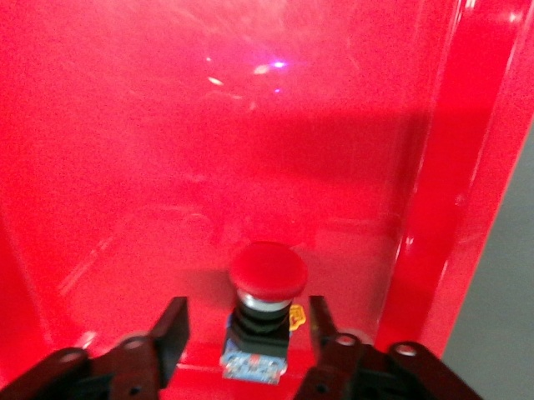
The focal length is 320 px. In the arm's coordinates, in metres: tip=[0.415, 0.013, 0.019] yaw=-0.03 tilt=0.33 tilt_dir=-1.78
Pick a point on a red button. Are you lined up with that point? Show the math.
Red button: at (268, 271)
Spot straight below the gripper: (249, 321)
Error right in the picture ≈ 0.009 m
Error up in the picture ≈ 0.026 m
Picture right, in the arm's axes = (cos(yaw), sin(yaw)) = (cos(-0.03), sin(-0.03)) = (1.000, -0.030)
Picture up, in the arm's axes = (-sin(yaw), cos(yaw)) = (0.030, 1.000)
Move = error right × picture right + error up × picture up = 0.009 × (1.000, -0.030) + 0.026 × (0.030, 1.000) = (0.010, 0.026) m
Target = tip + move = (0.415, 0.013) + (0.010, 0.026) = (0.425, 0.039) m
Distance to move = √(0.010² + 0.026²) = 0.028 m
Lined up (within 0.02 m)? 0.028 ≥ 0.02, so no
